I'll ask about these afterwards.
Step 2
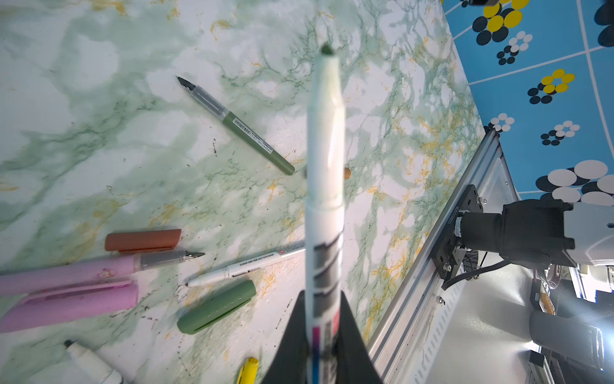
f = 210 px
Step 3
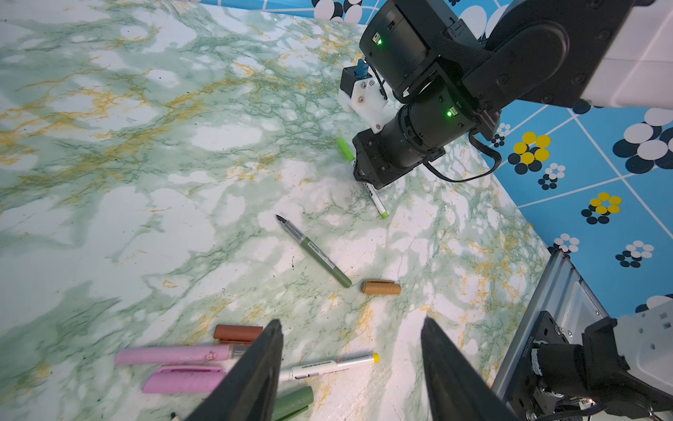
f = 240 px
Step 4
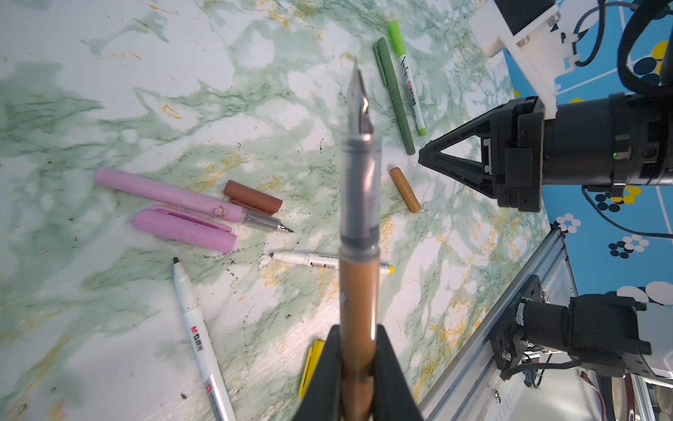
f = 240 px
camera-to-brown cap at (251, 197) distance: 19.0 cm.
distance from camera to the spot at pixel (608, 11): 41.0 cm.
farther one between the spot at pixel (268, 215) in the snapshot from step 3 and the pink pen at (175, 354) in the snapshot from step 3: The spot at pixel (268, 215) in the snapshot from step 3.
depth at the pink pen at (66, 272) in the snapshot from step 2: 13.1 cm.
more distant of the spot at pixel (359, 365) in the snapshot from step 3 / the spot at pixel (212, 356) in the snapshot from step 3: The spot at pixel (359, 365) in the snapshot from step 3.
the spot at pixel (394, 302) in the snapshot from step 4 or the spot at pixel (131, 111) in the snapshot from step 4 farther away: The spot at pixel (394, 302) in the snapshot from step 4.
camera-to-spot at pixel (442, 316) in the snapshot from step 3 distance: 34.4 cm.
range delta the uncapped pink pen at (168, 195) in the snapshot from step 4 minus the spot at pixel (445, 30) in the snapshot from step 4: -21.8 cm.
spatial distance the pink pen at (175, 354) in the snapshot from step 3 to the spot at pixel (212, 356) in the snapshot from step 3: 2.8 cm.
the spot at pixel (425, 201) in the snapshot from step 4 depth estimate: 31.0 cm.
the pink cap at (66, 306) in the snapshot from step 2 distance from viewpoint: 12.9 cm.
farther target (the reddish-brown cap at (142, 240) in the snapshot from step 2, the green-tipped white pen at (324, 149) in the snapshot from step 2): The reddish-brown cap.
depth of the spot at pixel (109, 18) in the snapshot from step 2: 15.8 cm.
